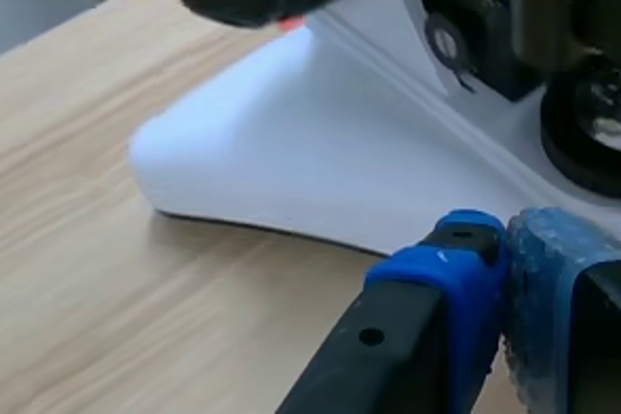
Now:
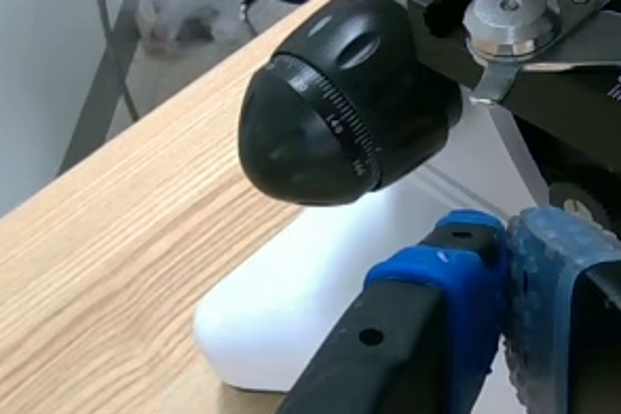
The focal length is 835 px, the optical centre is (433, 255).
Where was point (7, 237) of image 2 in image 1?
out of view
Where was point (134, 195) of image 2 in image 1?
[99, 58]
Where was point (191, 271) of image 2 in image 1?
[141, 123]
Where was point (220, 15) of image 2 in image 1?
out of view
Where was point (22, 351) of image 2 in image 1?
out of view
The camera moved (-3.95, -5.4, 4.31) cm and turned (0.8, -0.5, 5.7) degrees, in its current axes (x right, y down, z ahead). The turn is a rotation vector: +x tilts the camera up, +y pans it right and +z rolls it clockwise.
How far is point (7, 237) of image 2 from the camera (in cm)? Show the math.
Match in image 1: out of view, so can't triangulate
Estimated depth ≈ 41.6 cm
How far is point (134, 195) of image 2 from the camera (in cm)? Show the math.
Match in image 1: (99, 58)
Lens distortion: small
Corrected for the turn = (99, 58) rotated by (-0.8, 0.5, -5.7) degrees = (91, 104)
Shift in y = 104 - 195 = -91 px
Pixels from centre = 104 - 255 = -151 px
Depth = (focal length · move down - pixels from centre · move ahead) / shift = (835 · (-5.4) - (-151) · 4.31) / (-91) = (-4509 - (-650.81)) / (-91) = -3858.19 / (-91) = 42.4 cm
